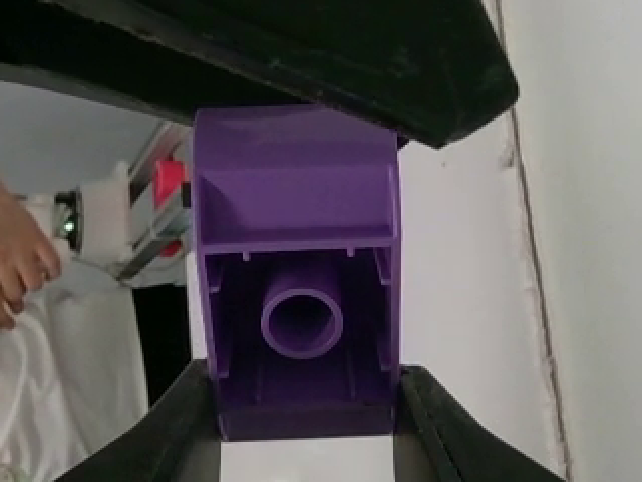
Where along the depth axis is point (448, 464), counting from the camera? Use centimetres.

approximately 9.4 cm

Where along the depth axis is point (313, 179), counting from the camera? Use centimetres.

approximately 11.7 cm

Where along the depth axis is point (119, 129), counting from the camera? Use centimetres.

approximately 171.4 cm

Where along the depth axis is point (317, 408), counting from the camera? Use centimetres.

approximately 13.5 cm

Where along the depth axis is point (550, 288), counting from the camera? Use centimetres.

approximately 37.5 cm

